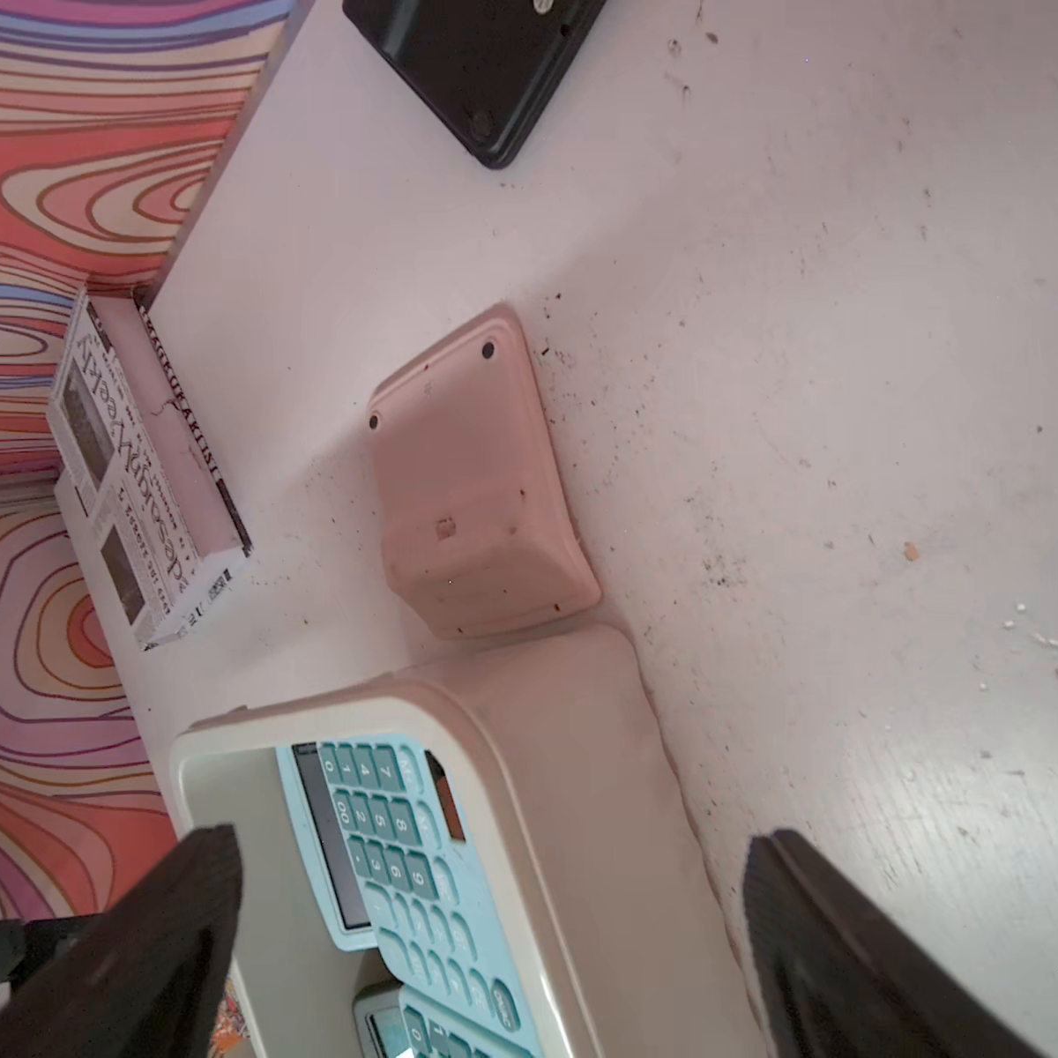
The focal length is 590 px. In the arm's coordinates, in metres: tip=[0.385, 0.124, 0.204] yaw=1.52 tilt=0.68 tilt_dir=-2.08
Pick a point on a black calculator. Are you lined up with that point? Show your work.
Black calculator: pixel (482, 63)
Spot straight below the gripper: (779, 586)
Gap right in the image ~ -0.140 m
Gap up in the image ~ 0.214 m
Image right, in the arm's axes = (cos(yaw), sin(yaw)) = (cos(1.52), sin(1.52)) = (0.051, 0.999)
Image up, in the arm's axes = (-sin(yaw), cos(yaw)) = (-0.999, 0.051)
Move = gap right * image right + gap up * image up = -0.140 * (0.051, 0.999) + 0.214 * (-0.999, 0.051) = (-0.221, -0.129) m
Target = tip + move = (0.385, 0.124) + (-0.221, -0.129) = (0.164, -0.005) m
Distance to move = sqrt((-0.221)**2 + (-0.129)**2) = 0.256 m
Lined up (within 0.02 m)? 0.256 >= 0.02, so no
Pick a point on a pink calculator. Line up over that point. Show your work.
Pink calculator: pixel (475, 485)
Spot straight below the gripper: (779, 586)
Gap right in the image ~ -0.139 m
Gap up in the image ~ 0.033 m
Image right, in the arm's axes = (cos(yaw), sin(yaw)) = (cos(1.52), sin(1.52)) = (0.051, 0.999)
Image up, in the arm's axes = (-sin(yaw), cos(yaw)) = (-0.999, 0.051)
Move = gap right * image right + gap up * image up = -0.139 * (0.051, 0.999) + 0.033 * (-0.999, 0.051) = (-0.040, -0.137) m
Target = tip + move = (0.385, 0.124) + (-0.040, -0.137) = (0.345, -0.013) m
Distance to move = sqrt((-0.040)**2 + (-0.137)**2) = 0.143 m
Lined up before moving (within 0.02 m)? 0.143 >= 0.02, so no
